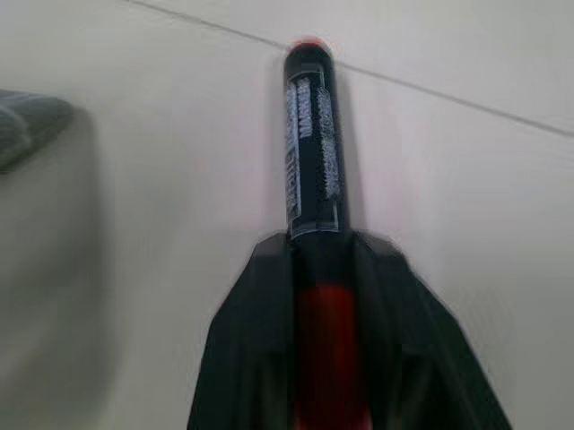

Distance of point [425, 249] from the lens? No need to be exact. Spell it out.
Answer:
Four inches.
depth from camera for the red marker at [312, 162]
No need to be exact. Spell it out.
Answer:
Four inches.
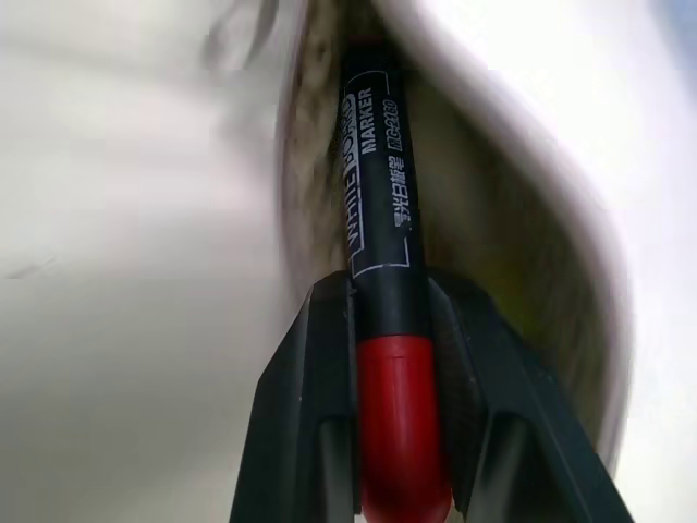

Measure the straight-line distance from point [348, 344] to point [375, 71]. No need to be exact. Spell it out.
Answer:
Three inches.
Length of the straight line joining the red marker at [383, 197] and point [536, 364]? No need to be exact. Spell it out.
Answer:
Two inches.
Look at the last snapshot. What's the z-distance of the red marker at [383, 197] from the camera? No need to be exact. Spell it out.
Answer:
Four inches.
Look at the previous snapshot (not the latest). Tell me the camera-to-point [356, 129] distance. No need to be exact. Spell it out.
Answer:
Five inches.
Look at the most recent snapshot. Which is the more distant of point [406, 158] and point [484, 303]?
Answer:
Point [406, 158].
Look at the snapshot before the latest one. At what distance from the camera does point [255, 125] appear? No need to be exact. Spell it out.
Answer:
Five inches.
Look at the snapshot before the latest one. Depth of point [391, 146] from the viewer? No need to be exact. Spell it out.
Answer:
Five inches.
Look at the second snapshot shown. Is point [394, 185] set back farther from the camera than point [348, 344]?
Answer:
Yes.
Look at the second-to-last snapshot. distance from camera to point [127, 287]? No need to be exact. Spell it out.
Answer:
Four inches.
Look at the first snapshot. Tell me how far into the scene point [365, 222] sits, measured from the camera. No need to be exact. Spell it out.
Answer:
Five inches.
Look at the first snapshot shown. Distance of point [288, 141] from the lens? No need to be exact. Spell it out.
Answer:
Four inches.
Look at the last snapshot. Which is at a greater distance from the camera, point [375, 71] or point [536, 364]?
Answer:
Point [375, 71].
